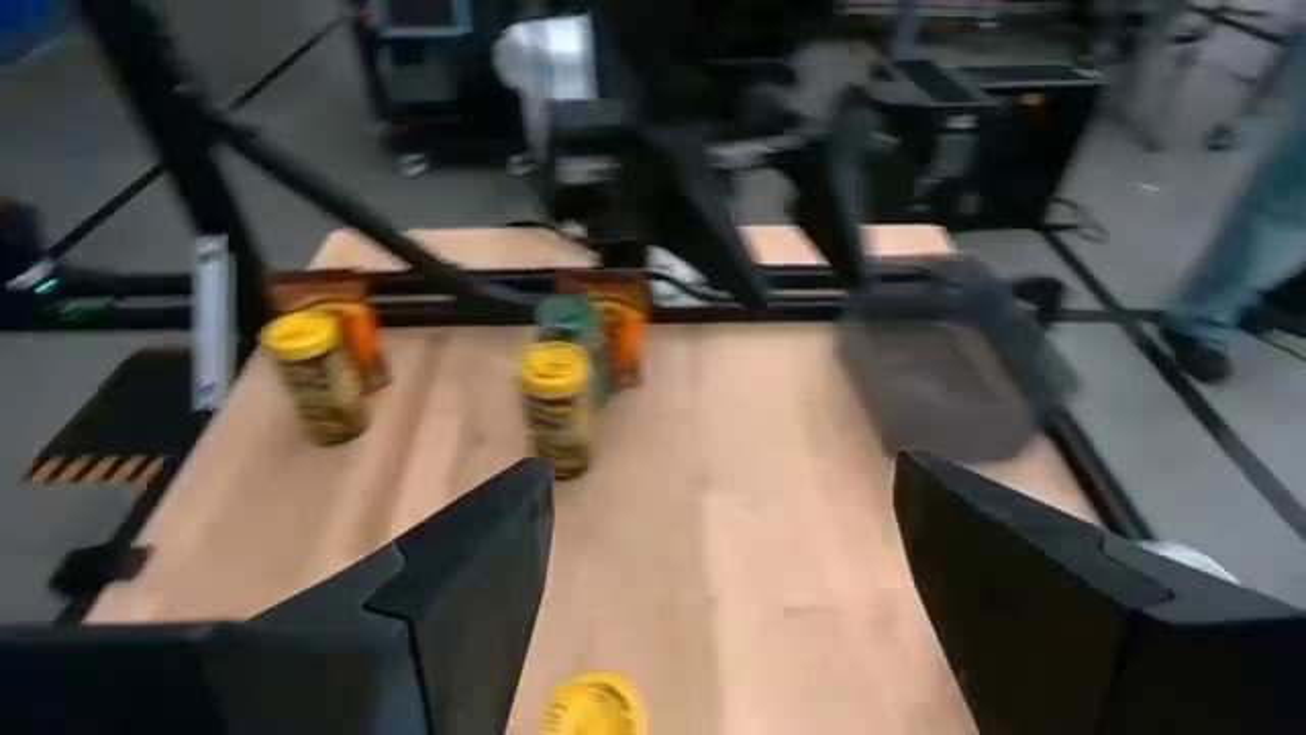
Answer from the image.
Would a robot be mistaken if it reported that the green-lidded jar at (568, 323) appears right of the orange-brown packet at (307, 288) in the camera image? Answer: No
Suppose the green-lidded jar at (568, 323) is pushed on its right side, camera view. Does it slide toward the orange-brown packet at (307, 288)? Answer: Yes
